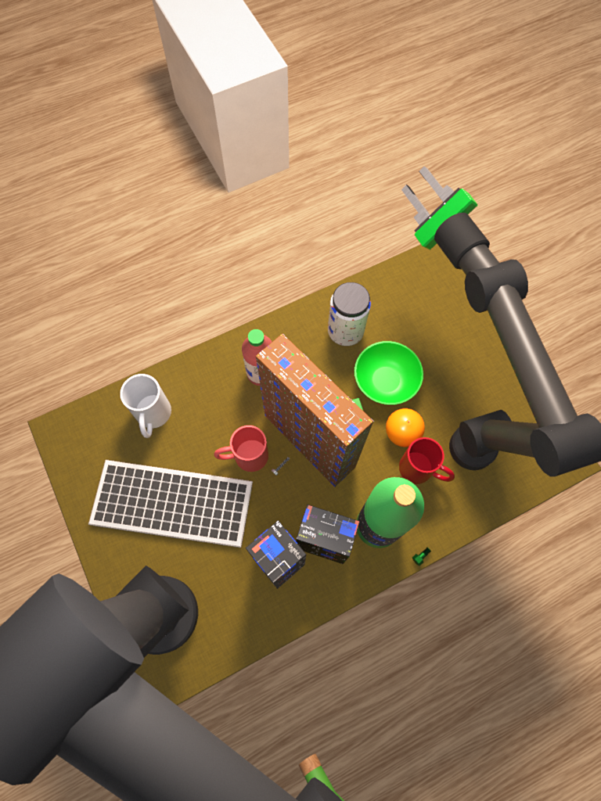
Question: What's the length of the vector from the bowl at (389, 372) to the mug at (424, 460)?
(1) 0.1 m
(2) 0.2 m
Answer: (2)

Question: What's the length of the vector from the point at (62, 709) to the jar at (348, 314)?
(1) 3.8 m
(2) 1.8 m
(3) 7.8 m
(4) 0.9 m
Answer: (4)

Question: What's the length of the vector from the point at (317, 474) to the point at (362, 120)?
(1) 1.8 m
(2) 3.7 m
(3) 0.9 m
Answer: (1)

Question: What's the length of the vector from the point at (189, 617) to the point at (26, 351)?
(1) 2.1 m
(2) 1.4 m
(3) 3.1 m
Answer: (2)

Question: What's the length of the vector from the point at (484, 388) to the point at (388, 211)?
(1) 1.3 m
(2) 0.7 m
Answer: (1)

Question: Which has more distance from the camera: the point at (388, 211) or the jar at (348, 314)?
(1) the jar at (348, 314)
(2) the point at (388, 211)
Answer: (2)

Question: Tell me if the bowl at (389, 372) is beyond 0.9 m from the camera.
(1) Yes
(2) No
Answer: (1)

Question: The mug at (424, 460) is how far from the camera?
(1) 0.3 m
(2) 0.6 m
(3) 1.2 m
Answer: (3)

